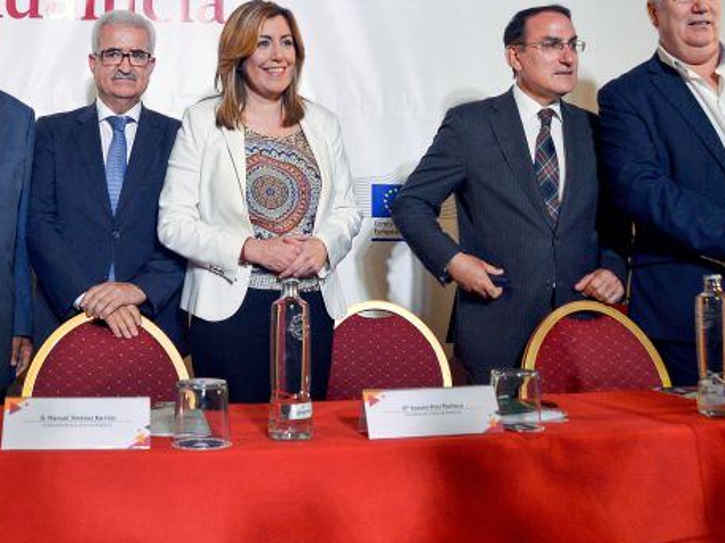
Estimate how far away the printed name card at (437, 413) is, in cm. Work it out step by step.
Endpoints: (362, 415), (497, 409)
Real span ≈ 20.7 cm
Apparent span = √((497 - 362)² + (415 - 409)²) = 135 px
Focal length ≈ 860 px
Distance = focal length · real span / apparent span = 860 · 20.7 / 135 = 131.9 cm
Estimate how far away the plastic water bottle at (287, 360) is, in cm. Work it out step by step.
Endpoints: (291, 279), (291, 441)
Real span ≈ 26.9 cm
Apparent span = 441 - 279 = 162 px
Distance = focal length · real span / apparent span = 860 · 26.9 / 162 = 142.8 cm
